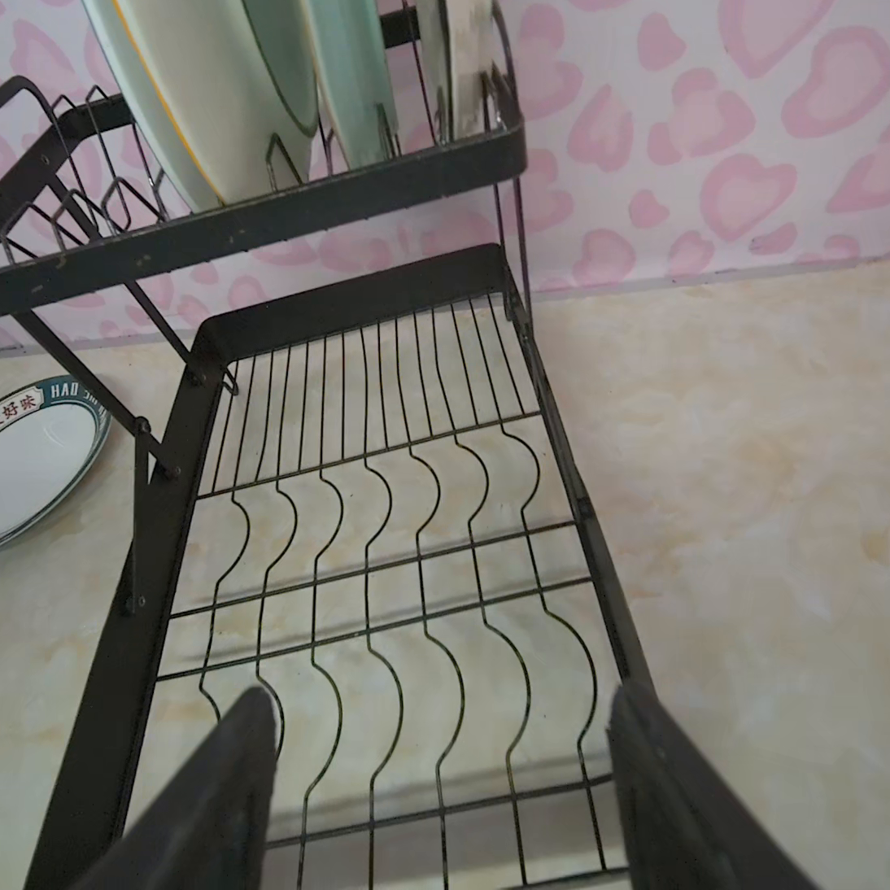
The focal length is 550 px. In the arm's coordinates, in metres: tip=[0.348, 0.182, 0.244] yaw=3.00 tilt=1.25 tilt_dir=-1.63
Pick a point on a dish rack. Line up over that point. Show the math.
Dish rack: pixel (368, 573)
Where the gripper would land: (548, 876)
Error right in the image ≈ -0.092 m
Error up in the image ≈ 0.145 m
Image right, in the arm's axes = (cos(yaw), sin(yaw)) = (cos(3.00), sin(3.00)) = (-0.990, 0.141)
Image up, in the arm's axes = (-sin(yaw), cos(yaw)) = (-0.141, -0.990)
Move = error right × image right + error up × image up = -0.092 × (-0.990, 0.141) + 0.145 × (-0.141, -0.990) = (0.071, -0.157) m
New position = tip + move = (0.348, 0.182) + (0.071, -0.157) = (0.419, 0.025) m
Distance to move = √(0.071² + (-0.157)²) = 0.172 m
Lined up before the move (within 0.02 m)? 0.172 ≥ 0.02, so no
